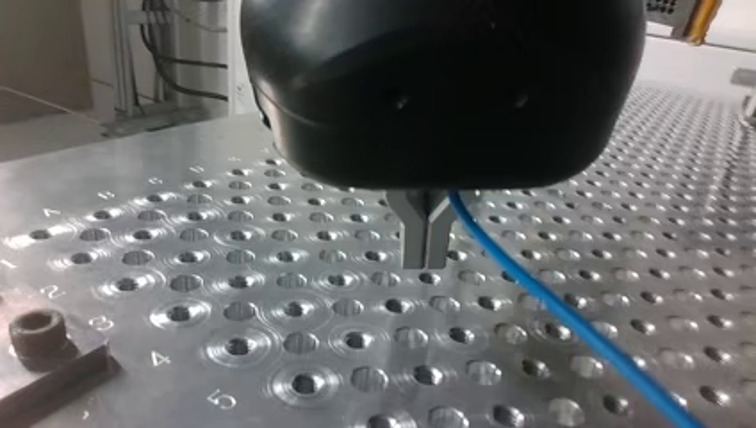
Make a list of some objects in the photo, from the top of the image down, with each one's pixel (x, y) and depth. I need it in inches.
1. metal bar: [123, 79]; 69.0 in
2. metal bolt: [36, 334]; 4.3 in

